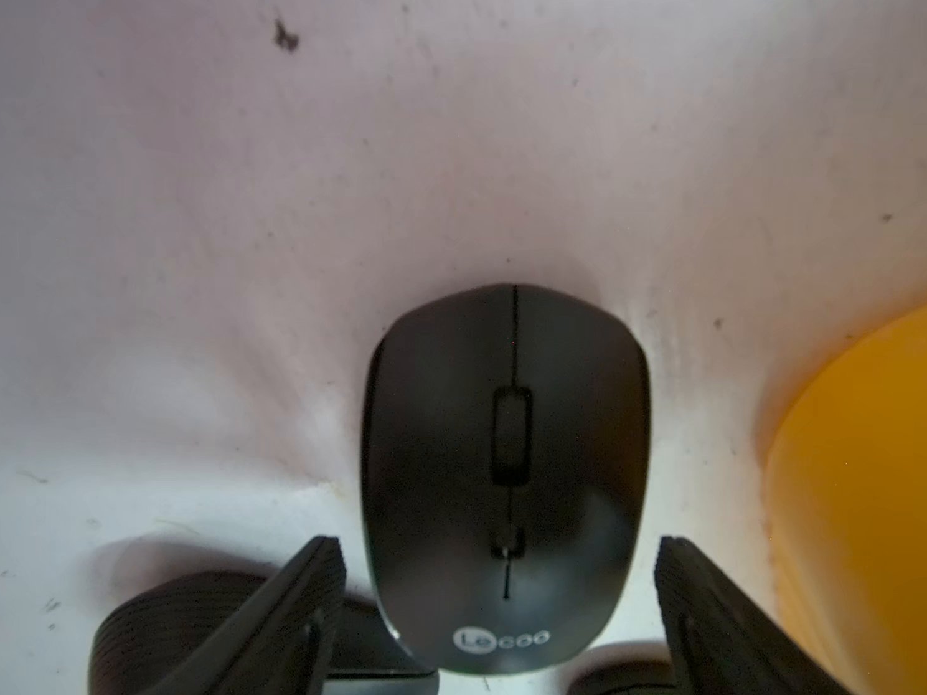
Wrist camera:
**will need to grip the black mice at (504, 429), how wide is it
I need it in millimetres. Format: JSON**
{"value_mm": 56}

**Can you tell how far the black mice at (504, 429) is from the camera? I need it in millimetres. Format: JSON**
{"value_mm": 76}

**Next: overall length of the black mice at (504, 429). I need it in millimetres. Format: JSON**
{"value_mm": 83}

